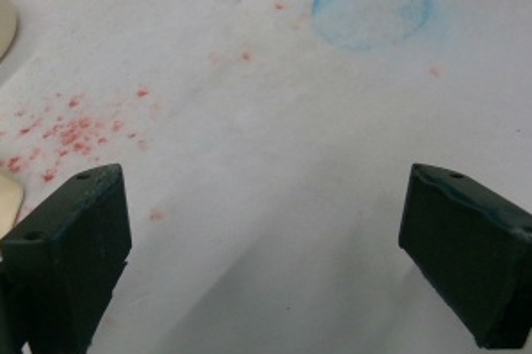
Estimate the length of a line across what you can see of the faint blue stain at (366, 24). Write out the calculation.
Actual size ≈ 4.2 cm
Opposite edges: (314, 24), (424, 24)
Size in pixels = 424 - 314 = 110 px
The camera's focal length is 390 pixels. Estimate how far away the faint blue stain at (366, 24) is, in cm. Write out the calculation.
Distance from the camera = focal length · actual size / size in pixels = 390 · 4.2 / 110 = 14.9 cm
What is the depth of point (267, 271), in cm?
12.0
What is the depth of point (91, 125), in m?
0.16
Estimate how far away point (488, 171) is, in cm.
11.7
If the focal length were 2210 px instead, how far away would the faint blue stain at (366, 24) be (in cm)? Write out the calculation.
Distance from the camera = focal length · actual size / size in pixels = 2210 · 4.2 / 110 = 84.4 cm
